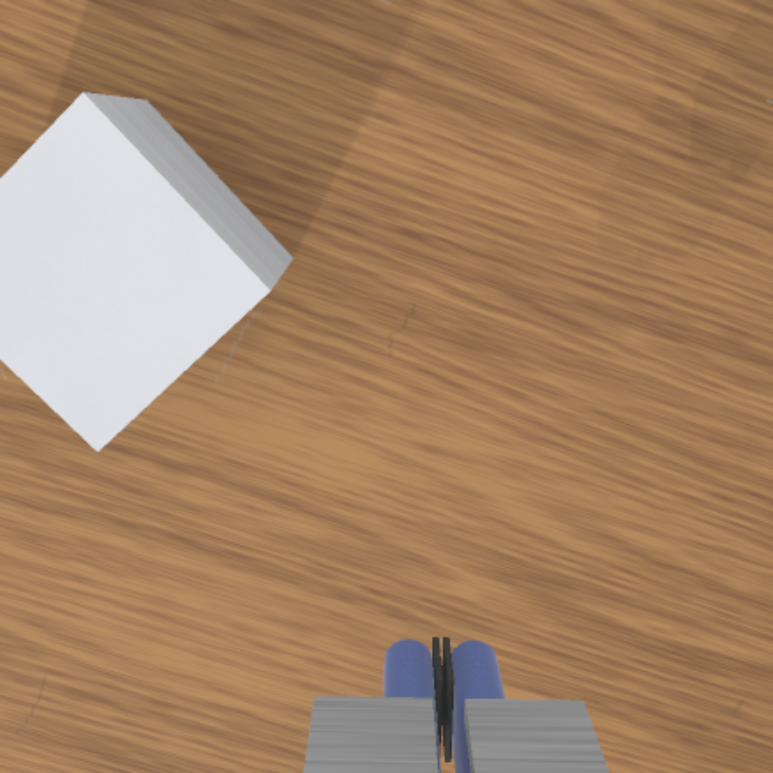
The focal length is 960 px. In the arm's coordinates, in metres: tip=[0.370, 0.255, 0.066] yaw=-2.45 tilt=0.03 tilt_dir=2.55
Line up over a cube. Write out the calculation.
Cube: at (105, 263)
Going straight down, the gripper lands at: (427, 552)
Offset right in the image: about -0.060 m
Offset up in the image: about 0.075 m
Image right, in the arm's axes = (cos(yaw), sin(yaw)) = (cos(-2.45), sin(-2.45)) = (-0.770, -0.638)
Image up, in the arm's axes = (-sin(yaw), cos(yaw)) = (0.638, -0.770)
Move = offset right * image right + offset up * image up = -0.060 * (-0.770, -0.638) + 0.075 * (0.638, -0.770) = (0.094, -0.019) m
Target = tip + move = (0.370, 0.255) + (0.094, -0.019) = (0.464, 0.236) m
Distance to move = sqrt(0.094^2 + (-0.019)^2) = 0.096 m
Lined up to begin with (within 0.02 m)? 0.096 >= 0.02, so no
